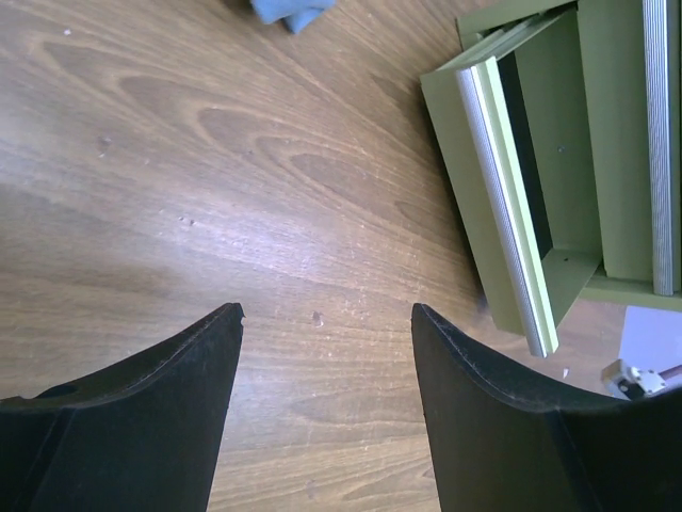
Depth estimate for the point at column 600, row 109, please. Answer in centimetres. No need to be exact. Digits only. 31
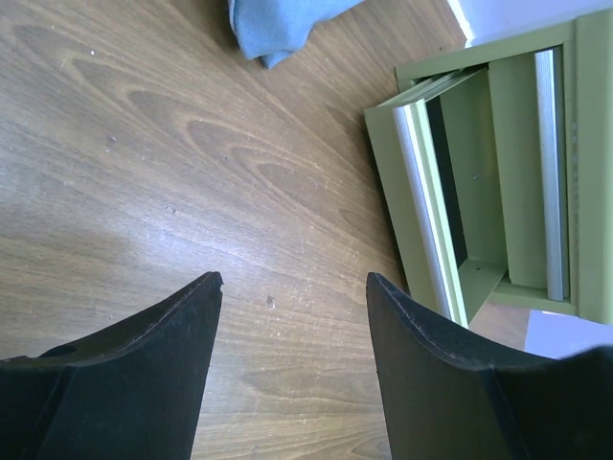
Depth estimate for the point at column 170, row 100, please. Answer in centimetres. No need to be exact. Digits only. 22
